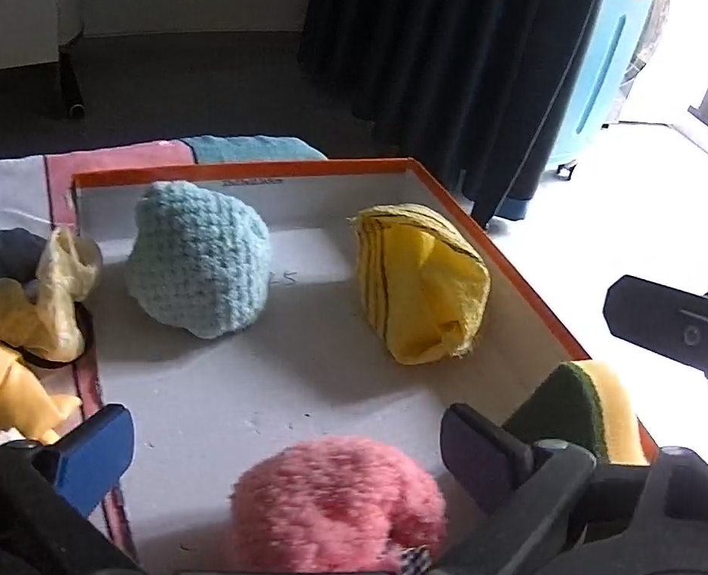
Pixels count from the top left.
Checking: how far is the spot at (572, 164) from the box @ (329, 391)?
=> 136.7 cm
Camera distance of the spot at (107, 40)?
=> 137.2 cm
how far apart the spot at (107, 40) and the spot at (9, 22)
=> 54.2 cm
